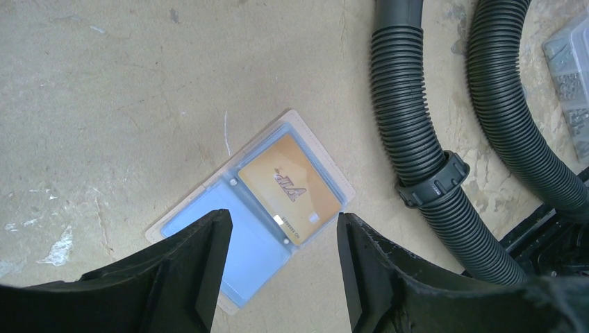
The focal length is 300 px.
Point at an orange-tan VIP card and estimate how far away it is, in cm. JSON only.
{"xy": [285, 183], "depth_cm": 25.8}
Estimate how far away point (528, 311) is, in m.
0.034
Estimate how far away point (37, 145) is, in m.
0.204
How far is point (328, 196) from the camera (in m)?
0.273
